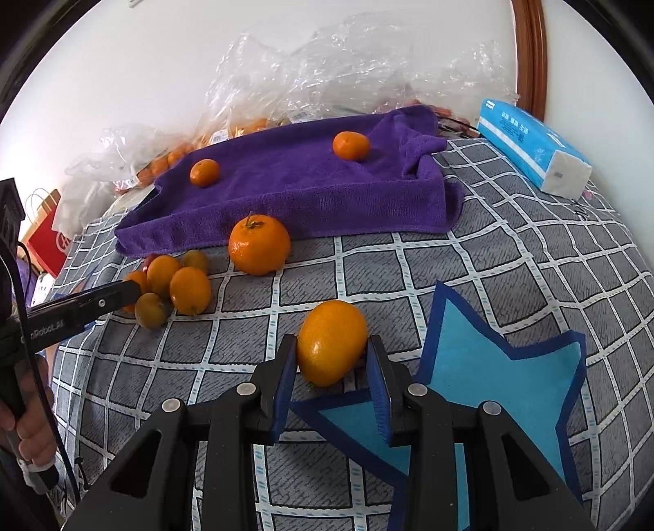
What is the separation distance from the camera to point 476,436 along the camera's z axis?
0.180 ft

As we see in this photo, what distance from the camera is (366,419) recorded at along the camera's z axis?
3.82 inches

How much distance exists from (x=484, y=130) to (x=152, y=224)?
0.41 meters

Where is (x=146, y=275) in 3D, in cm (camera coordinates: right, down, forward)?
(-15.6, -0.2, 17.1)

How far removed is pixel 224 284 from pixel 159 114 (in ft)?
1.79

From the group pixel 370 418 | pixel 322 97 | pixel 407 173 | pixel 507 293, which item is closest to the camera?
pixel 370 418

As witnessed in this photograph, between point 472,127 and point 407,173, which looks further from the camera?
point 472,127

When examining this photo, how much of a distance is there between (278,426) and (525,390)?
0.12 meters

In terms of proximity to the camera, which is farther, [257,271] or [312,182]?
[312,182]

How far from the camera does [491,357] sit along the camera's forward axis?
0.11 m

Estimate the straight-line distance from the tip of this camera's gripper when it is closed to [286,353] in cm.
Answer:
3.8

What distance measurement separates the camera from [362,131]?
294 mm

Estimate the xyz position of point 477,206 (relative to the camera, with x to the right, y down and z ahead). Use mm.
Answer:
(115, -57, 171)

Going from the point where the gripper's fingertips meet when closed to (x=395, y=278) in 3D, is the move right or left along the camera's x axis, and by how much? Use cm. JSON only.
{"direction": "right", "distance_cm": 3.8}

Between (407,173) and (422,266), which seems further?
(407,173)

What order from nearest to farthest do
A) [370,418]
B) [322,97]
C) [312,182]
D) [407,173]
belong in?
[370,418] → [407,173] → [312,182] → [322,97]

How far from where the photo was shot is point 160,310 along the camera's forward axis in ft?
0.49

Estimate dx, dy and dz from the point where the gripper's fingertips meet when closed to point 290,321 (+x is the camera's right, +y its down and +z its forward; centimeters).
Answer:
(-2.5, -1.2, 1.4)

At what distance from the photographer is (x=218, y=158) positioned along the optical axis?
0.32 meters

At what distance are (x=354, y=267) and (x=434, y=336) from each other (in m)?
0.07

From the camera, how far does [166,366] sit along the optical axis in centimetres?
12.9

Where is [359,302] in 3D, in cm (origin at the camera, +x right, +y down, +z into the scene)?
(1.6, 1.4, 14.4)

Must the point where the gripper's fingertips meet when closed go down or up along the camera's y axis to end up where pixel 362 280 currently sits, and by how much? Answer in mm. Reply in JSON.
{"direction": "up", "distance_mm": 35}

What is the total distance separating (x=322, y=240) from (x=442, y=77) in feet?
1.27

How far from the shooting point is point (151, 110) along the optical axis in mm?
374

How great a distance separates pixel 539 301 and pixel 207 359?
0.653 feet

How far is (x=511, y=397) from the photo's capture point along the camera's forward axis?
8.9 cm
